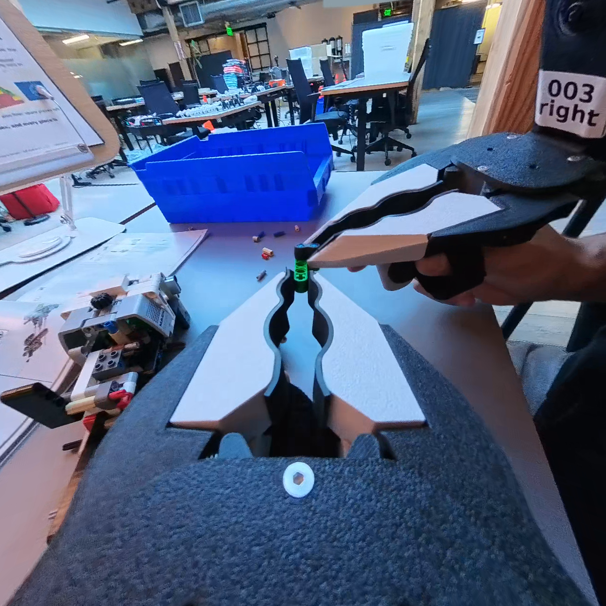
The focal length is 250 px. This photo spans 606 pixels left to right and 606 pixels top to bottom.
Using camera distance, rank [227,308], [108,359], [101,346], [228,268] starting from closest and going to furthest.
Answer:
[108,359], [101,346], [227,308], [228,268]

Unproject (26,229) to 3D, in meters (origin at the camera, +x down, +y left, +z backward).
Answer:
(-0.763, 2.886, -2.656)

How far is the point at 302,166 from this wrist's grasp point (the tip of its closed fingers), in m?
0.256

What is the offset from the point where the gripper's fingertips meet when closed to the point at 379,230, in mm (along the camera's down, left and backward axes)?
(-24, -41, 16)

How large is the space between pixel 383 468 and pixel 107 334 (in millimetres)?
240

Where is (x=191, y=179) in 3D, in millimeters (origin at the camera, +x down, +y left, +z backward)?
(-189, 171, -390)

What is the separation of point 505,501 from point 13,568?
9.38 inches

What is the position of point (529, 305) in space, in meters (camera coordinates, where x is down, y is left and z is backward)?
(0.005, -0.514, -0.577)

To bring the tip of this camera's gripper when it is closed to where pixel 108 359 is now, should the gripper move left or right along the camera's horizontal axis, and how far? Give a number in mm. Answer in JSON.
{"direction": "left", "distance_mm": 135}

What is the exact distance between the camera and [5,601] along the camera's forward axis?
128mm

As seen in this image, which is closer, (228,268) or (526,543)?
(526,543)

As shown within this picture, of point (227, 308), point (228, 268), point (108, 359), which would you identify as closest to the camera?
point (108, 359)

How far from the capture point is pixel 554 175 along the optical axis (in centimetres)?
12.9

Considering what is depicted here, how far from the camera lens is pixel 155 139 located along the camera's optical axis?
369.5 cm

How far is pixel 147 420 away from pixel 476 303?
269 mm

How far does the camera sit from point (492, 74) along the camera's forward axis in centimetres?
55.4

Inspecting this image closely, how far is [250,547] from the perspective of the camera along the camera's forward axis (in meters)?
0.041

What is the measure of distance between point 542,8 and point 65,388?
882 millimetres

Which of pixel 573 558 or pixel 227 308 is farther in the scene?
pixel 227 308

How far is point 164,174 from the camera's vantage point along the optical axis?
1.282ft

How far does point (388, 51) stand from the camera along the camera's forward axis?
2.984 meters

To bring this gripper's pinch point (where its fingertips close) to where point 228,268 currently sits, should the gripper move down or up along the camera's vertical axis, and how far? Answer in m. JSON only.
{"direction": "up", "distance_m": 0.030}

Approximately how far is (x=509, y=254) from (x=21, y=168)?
52.4cm

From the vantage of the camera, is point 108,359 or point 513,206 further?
point 108,359

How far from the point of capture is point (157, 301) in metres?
0.211

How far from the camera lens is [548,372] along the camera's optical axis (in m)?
0.322

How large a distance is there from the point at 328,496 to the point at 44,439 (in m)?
0.250
